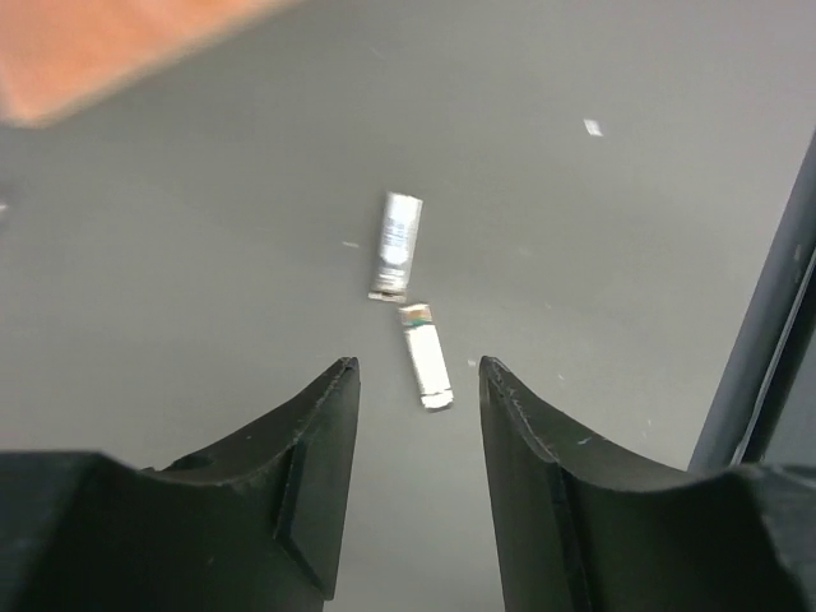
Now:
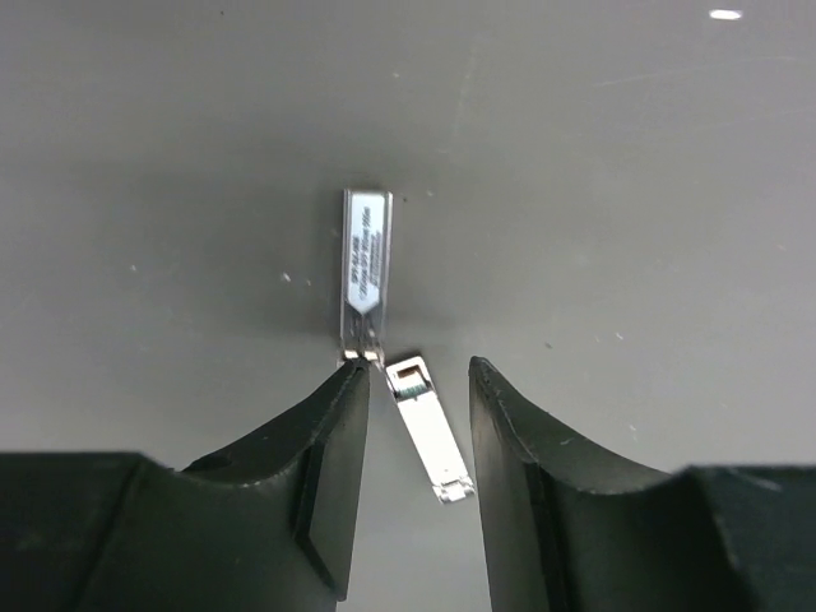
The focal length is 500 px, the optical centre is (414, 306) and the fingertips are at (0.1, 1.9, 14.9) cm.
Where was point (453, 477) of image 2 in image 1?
[439, 390]
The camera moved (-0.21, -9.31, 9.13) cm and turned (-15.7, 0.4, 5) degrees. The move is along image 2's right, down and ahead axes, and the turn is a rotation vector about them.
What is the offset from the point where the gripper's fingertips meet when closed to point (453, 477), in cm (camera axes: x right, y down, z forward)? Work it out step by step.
In image 1: (439, 390)
Lens distortion: small
With the camera's turn undone = (439, 390) rotated by (15.7, -0.4, -5) degrees = (436, 250)
Shift in y = 250 − 477 = -227 px
Pixels from centre = 250 − 306 = -56 px
Depth = (focal length × move down − pixels from centre × move ahead) ÷ shift = (500 × (-9.31) − (-56) × 9.13) ÷ (-227) = (-4655 − (-511.28)) ÷ (-227) = -4143.72 ÷ (-227) = 18.3 cm
Right of the camera = (x − centre x) × depth ÷ focal length = (453 − 414) × 18.3 ÷ 500 = 1.4 cm
Down from the camera = (y − centre y) × depth ÷ focal length = (477 − 306) × 18.3 ÷ 500 = 6.3 cm
Offset = (right, down, depth) − fingertips = (1.4, 6.3, 18.3) − (0.1, 1.9, 14.9) = (1.3, 4.4, 3.4) cm
Between the fingers? no
